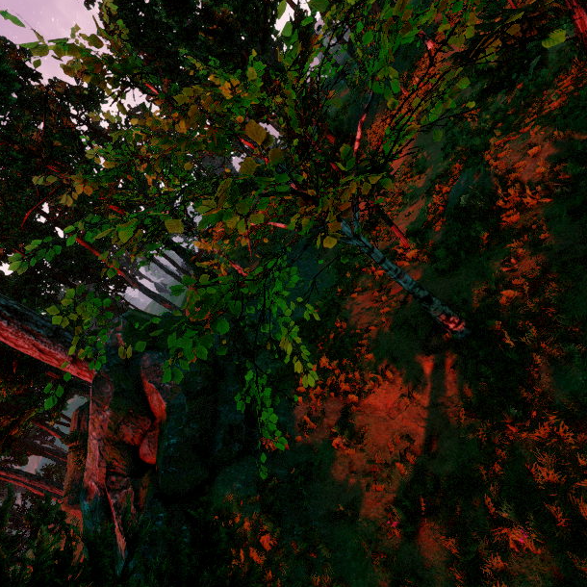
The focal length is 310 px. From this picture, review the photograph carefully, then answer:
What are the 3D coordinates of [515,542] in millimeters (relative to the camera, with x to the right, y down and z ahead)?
(2677, 3000, 3674)

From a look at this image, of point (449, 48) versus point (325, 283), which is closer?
point (449, 48)

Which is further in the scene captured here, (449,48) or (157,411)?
(157,411)

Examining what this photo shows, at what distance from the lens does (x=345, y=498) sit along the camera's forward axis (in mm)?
6249

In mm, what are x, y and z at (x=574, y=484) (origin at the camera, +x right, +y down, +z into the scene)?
(3217, 2190, 3496)

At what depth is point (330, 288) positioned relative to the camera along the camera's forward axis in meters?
14.1

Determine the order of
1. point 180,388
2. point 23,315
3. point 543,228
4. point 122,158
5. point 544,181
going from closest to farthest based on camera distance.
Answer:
point 122,158 → point 543,228 → point 544,181 → point 180,388 → point 23,315

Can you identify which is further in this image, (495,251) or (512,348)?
(495,251)

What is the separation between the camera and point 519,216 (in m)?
6.67

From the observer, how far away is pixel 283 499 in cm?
673

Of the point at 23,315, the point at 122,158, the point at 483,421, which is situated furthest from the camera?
the point at 23,315

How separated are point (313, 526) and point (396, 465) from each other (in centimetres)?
200

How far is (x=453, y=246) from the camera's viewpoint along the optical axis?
829 cm

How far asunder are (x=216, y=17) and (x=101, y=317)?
20.9 metres

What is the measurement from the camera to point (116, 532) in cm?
741

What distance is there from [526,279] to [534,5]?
13.4ft

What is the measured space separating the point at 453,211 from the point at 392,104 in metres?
6.51

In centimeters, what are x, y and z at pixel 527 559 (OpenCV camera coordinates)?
(267, 303, 347)

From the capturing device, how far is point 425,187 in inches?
558

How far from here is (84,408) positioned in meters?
19.8

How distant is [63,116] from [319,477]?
149 feet

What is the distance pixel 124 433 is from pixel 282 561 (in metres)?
5.61

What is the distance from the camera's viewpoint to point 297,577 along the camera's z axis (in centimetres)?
536
